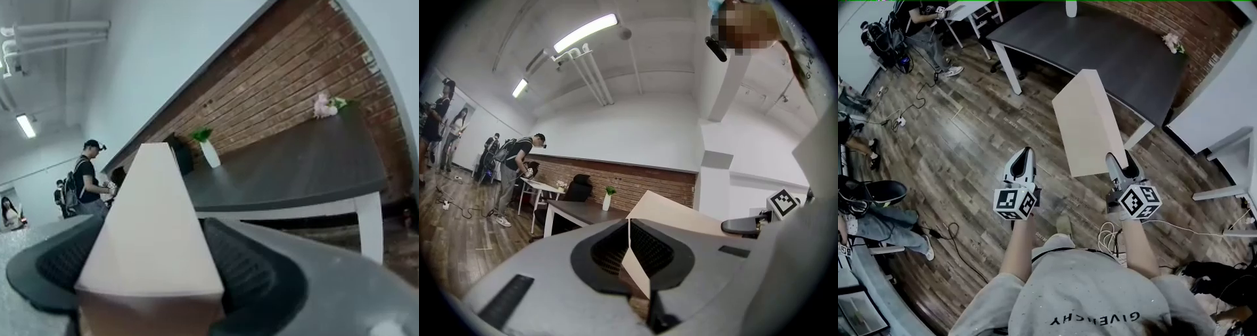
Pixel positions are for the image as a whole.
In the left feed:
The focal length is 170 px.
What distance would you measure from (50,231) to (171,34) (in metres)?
1.56

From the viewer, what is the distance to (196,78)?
1.37 m

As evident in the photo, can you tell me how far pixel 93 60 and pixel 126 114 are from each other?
1.32 metres

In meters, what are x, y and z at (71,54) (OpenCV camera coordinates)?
(-2.157, -1.804, 1.783)

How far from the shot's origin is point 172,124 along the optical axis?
1818 mm

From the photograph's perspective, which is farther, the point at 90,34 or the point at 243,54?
the point at 90,34

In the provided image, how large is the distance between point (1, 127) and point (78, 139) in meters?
2.31

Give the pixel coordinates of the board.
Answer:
(147, 204)

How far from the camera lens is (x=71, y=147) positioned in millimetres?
4098

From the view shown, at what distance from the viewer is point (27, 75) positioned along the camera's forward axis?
1.28 metres

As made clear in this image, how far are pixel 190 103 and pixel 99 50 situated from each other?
1886 mm

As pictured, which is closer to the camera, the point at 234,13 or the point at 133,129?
the point at 234,13

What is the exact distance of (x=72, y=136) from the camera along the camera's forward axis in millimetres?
4125

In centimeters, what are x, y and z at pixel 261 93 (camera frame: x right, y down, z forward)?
(37.3, -48.3, 113.9)

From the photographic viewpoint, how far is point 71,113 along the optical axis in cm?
343.9

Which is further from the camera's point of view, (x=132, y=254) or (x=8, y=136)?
(x=8, y=136)

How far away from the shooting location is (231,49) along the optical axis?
108.1 centimetres

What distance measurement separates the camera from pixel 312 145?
649mm
